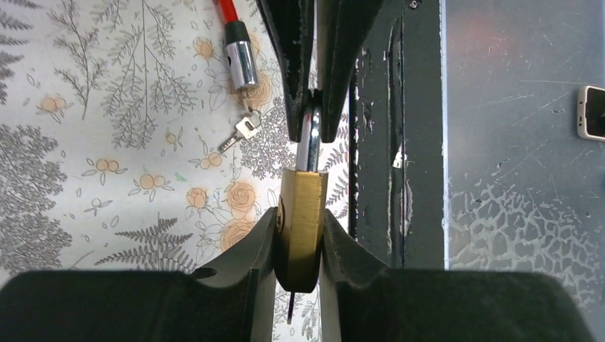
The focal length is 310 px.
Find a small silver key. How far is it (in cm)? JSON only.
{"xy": [248, 125], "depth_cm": 29.5}
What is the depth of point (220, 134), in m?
0.288
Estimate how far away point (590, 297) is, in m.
0.463
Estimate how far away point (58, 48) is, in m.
0.246
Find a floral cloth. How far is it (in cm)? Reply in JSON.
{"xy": [125, 195], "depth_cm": 25.9}
